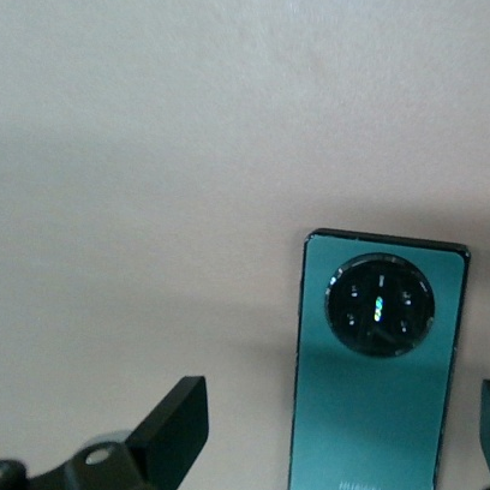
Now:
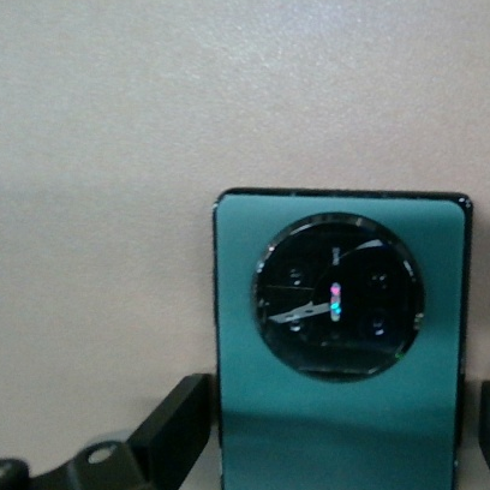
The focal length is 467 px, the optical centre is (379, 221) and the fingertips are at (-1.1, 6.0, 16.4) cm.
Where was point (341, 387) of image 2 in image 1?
[377, 361]
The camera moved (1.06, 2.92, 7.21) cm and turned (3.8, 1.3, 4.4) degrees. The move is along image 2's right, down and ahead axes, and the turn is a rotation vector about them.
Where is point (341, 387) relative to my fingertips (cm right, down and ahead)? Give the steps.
Match in image 1: (377, 361)
Lens distortion: small
With the camera's turn undone = (377, 361) rotated by (-3.8, -1.3, -4.4) degrees = (378, 396)
Parallax in x = 378 − 341 = 37 px
Pixels from centre = 378 − 379 = -1 px
Depth = (focal length × move right − pixels from centre × move ahead) ÷ parallax = (467 × 1.06 − (-1) × 7.21) ÷ 37 = (495.02 − (-7.21)) ÷ 37 = 502.23 ÷ 37 = 13.6 cm
Right of the camera = (x − centre x) × depth ÷ focal length = (341 − 379) × 13.6 ÷ 467 = -1.1 cm
Down from the camera = (y − centre y) × depth ÷ focal length = (387 − 221) × 13.6 ÷ 467 = 4.8 cm
From the fingertips = (right, down, depth) − fingertips = (-1.1, 4.8, 13.6) − (-1.1, 6.0, 16.4) = (0.0, -1.2, -2.8) cm
Would closing now pinch that exact spot? maybe
